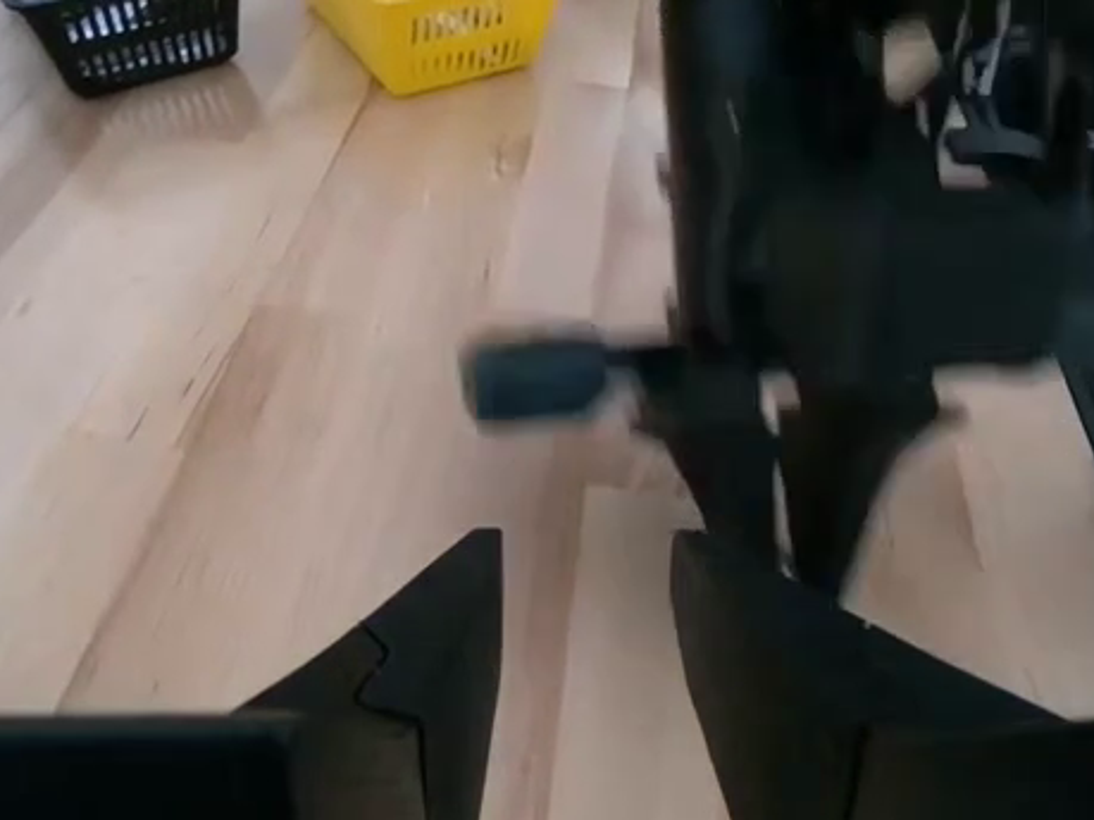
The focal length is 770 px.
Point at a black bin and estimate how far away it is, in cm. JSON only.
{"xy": [120, 44], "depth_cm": 37.3}
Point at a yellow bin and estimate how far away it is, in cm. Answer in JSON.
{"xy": [432, 44], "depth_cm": 38.2}
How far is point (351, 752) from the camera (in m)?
0.05
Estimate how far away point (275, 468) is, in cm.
26.6
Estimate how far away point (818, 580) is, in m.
0.22
